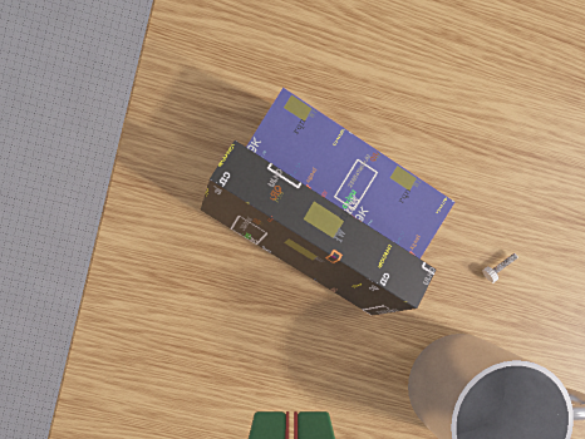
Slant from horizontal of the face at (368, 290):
75 degrees
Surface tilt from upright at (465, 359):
0 degrees
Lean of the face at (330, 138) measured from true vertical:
90 degrees
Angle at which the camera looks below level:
84 degrees
